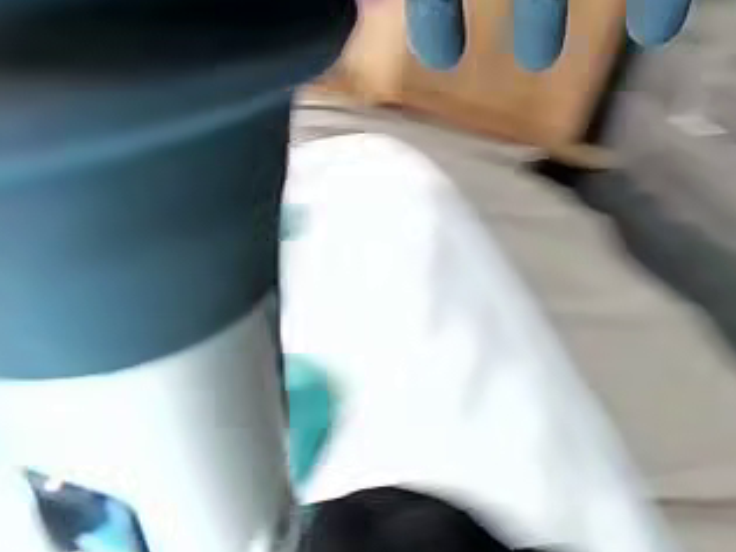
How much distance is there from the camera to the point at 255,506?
86 mm

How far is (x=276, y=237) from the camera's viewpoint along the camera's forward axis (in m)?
0.077

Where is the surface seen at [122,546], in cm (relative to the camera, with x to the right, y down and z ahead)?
(-2.5, 2.8, 8.3)

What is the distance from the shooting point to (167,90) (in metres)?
0.056

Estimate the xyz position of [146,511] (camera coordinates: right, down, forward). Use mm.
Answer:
(-22, 24, 81)

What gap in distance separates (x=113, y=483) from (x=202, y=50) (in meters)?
0.046

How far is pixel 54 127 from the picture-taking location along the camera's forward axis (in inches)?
2.12

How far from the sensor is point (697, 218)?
880mm

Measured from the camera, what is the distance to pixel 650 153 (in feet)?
3.240

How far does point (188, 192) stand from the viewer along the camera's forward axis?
0.066 metres

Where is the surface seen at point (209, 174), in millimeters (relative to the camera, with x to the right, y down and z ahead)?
(-14, -9, 67)

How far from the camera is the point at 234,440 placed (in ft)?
0.266

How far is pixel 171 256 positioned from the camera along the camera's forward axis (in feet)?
0.224
